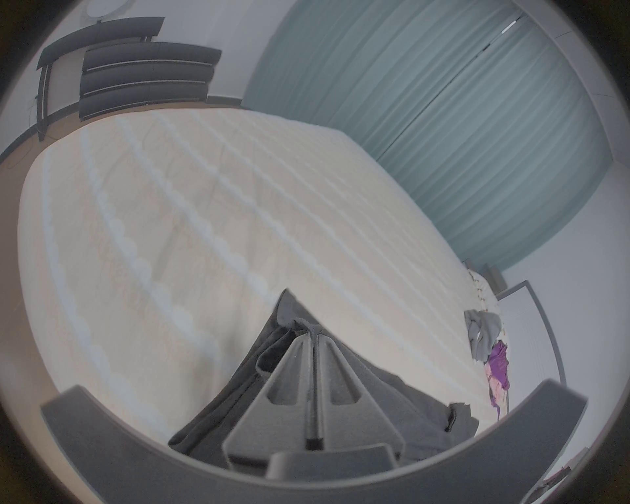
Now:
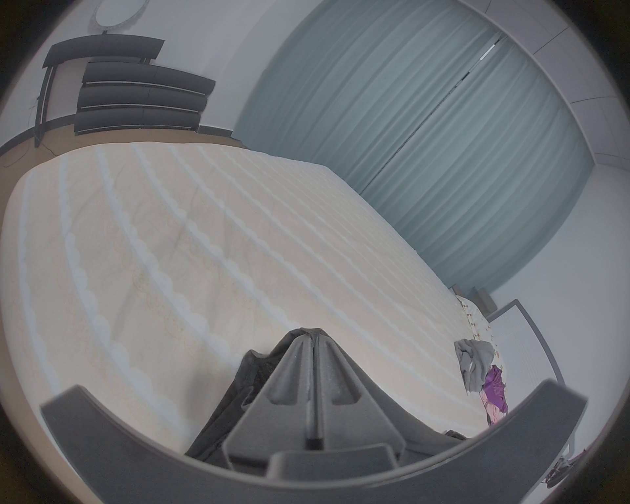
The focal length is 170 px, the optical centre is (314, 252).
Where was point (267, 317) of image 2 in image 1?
[299, 260]
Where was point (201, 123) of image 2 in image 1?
[209, 93]
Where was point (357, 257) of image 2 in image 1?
[376, 217]
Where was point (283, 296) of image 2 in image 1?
[312, 243]
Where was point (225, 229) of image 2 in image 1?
[255, 182]
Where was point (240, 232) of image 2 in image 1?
[269, 186]
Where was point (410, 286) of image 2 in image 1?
[425, 252]
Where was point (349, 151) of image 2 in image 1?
[366, 117]
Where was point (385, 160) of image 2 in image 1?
[402, 127]
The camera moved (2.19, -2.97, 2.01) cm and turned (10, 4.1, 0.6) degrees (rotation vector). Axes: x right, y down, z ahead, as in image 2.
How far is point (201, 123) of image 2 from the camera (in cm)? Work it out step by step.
Same point in image 1: (209, 93)
Lens distortion: too large to triangulate
Depth by eye ~ 126.5 cm
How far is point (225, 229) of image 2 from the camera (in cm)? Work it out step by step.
Same point in image 1: (255, 182)
Lens distortion: too large to triangulate
Depth by eye ~ 23.9 cm
